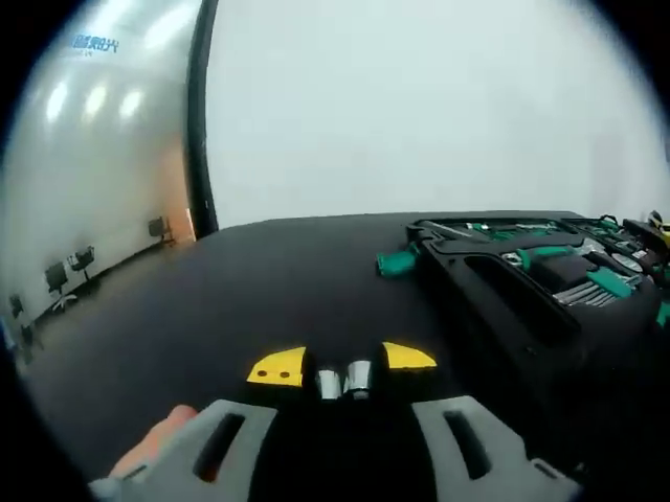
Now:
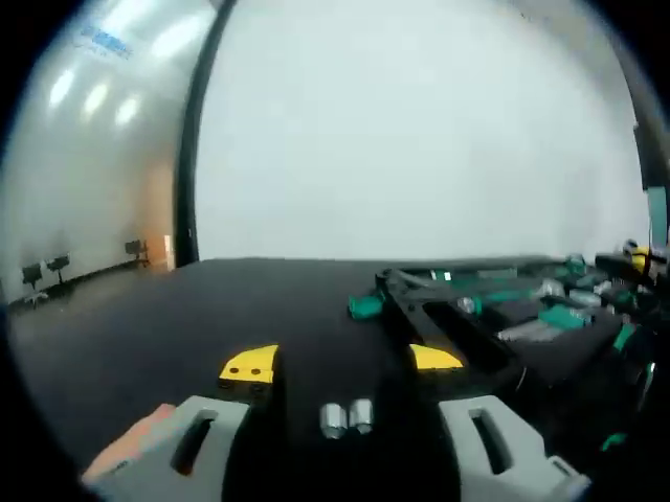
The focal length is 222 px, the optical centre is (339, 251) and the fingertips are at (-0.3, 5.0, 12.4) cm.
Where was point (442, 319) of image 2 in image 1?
[488, 275]
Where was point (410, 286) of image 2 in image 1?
[447, 237]
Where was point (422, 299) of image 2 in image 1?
[462, 252]
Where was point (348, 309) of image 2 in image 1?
[376, 265]
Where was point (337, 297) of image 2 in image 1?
[364, 253]
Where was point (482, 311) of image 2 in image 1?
[530, 266]
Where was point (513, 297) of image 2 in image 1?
[559, 251]
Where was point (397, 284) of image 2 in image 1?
[431, 237]
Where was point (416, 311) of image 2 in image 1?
[457, 265]
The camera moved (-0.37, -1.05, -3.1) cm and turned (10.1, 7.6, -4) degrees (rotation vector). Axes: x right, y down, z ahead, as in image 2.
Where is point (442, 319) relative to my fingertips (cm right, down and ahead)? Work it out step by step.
Same point in image 1: (488, 275)
Lens distortion: too large to triangulate
Depth: about 13.9 cm
Right of the camera: about 7.3 cm
Down from the camera: about 4.8 cm
Offset = (right, down, depth) - fingertips = (7.3, 4.8, 13.9) - (-0.3, 5.0, 12.4) = (7.6, -0.2, 1.5) cm
Between the fingers? no
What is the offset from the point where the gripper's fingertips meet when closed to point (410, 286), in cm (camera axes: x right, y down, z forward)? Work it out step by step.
Same point in image 1: (447, 237)
Lens distortion: small
Corrected for the turn = (447, 237) rotated by (-10.1, -7.6, 4) degrees = (413, 282)
Shift in y = 282 - 286 = -4 px, too small to triangulate
Depth: about 18.9 cm
Right of the camera: about 6.4 cm
Down from the camera: about 3.1 cm
Offset = (right, down, depth) - fingertips = (6.4, 3.1, 18.9) - (-0.3, 5.0, 12.4) = (6.7, -1.9, 6.5) cm
Between the fingers? no
